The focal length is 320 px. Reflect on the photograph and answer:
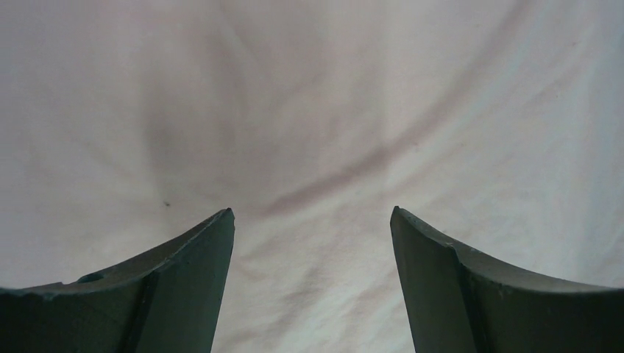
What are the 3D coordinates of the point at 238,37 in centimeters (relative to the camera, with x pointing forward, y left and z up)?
(16.4, 4.1, 7.3)

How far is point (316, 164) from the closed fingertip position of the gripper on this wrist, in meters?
0.053

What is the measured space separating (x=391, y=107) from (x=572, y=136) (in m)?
0.193

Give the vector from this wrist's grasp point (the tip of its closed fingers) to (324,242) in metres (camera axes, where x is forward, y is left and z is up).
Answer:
(0.059, -0.006, -0.024)

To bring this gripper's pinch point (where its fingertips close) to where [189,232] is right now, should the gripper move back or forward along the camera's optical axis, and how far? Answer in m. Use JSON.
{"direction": "back", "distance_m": 0.037}

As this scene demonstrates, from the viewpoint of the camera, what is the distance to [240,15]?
0.162 metres

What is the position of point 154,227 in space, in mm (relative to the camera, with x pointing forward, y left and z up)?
(168, 86, -26)

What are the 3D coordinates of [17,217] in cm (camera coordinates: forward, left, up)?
(14.5, 13.8, -1.8)

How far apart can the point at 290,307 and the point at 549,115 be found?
10.13 inches

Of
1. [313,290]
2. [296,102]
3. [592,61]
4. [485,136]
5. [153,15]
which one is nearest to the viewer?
[153,15]

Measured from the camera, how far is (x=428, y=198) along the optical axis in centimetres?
23.3

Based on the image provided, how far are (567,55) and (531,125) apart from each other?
0.208 ft

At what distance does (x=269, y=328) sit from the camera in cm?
20.7

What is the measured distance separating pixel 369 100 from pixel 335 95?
0.076 feet

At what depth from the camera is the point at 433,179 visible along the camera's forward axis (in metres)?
0.231

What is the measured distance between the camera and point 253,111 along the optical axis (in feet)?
0.573

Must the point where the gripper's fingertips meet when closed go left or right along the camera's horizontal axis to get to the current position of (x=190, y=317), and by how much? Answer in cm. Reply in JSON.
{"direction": "left", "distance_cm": 3.6}

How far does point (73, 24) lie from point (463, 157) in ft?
0.798

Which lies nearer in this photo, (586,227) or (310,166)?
(310,166)

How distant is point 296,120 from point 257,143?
26mm

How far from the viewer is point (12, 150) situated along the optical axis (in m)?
0.140

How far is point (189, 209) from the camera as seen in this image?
17.3 cm

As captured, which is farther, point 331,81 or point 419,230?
point 331,81

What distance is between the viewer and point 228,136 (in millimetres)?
173

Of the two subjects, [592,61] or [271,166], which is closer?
[271,166]

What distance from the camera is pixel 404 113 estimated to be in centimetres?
21.0

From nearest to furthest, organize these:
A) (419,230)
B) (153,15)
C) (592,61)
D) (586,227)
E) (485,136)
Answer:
(419,230) < (153,15) < (485,136) < (592,61) < (586,227)
